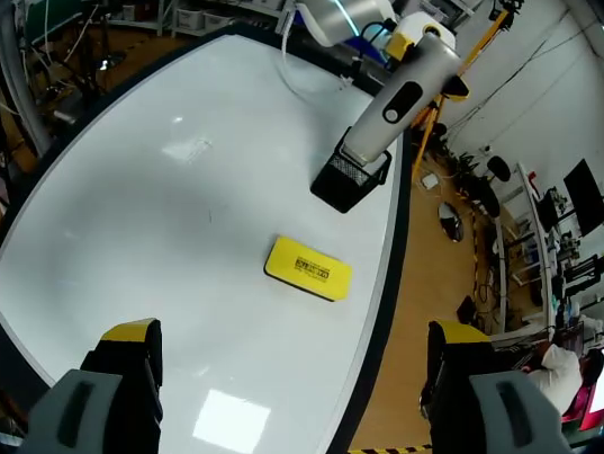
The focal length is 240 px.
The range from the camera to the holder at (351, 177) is 32.4 centimeters.
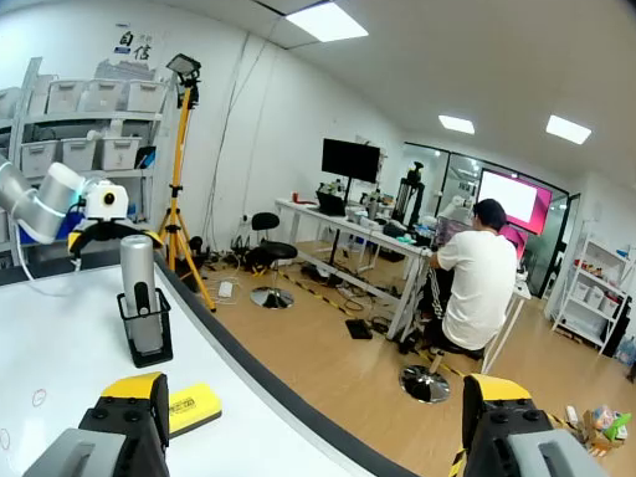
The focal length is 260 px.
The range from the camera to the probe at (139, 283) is 28.7 centimeters.
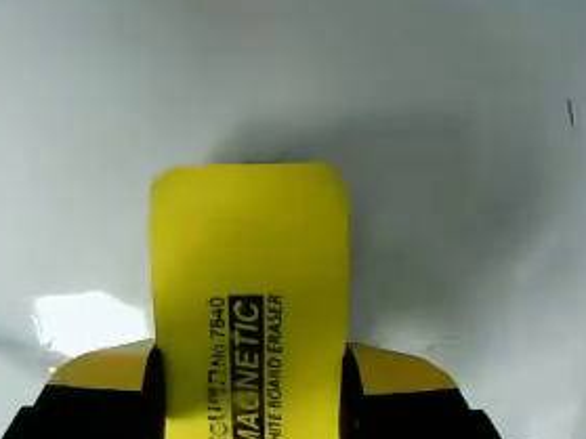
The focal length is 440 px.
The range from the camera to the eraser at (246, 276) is 9.6 centimeters.
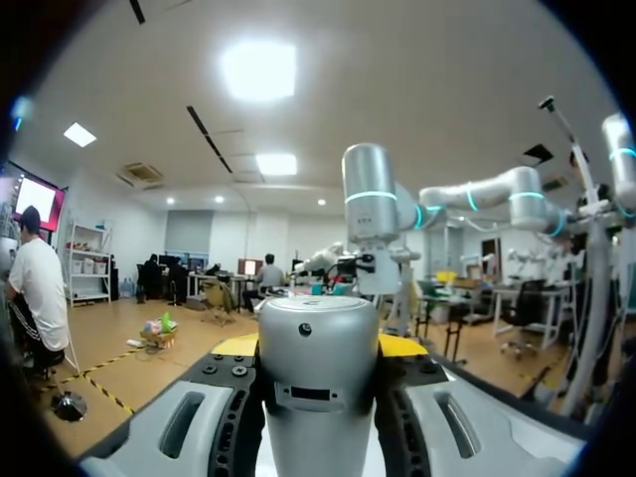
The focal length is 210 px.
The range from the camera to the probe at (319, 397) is 6.4 centimeters.
